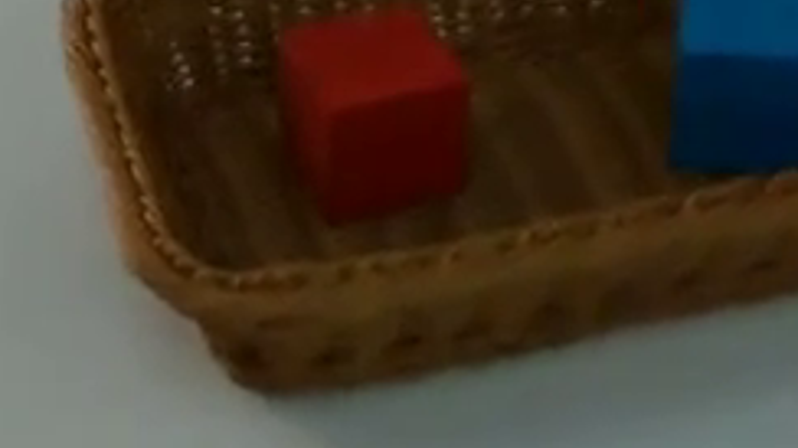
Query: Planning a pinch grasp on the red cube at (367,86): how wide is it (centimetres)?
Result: 6.4 centimetres
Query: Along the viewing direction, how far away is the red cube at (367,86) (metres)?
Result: 0.639 metres
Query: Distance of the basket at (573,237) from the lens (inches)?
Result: 22.8 inches
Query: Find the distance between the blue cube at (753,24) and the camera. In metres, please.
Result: 0.659 metres
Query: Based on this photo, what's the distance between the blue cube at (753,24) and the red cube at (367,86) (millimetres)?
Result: 131 millimetres
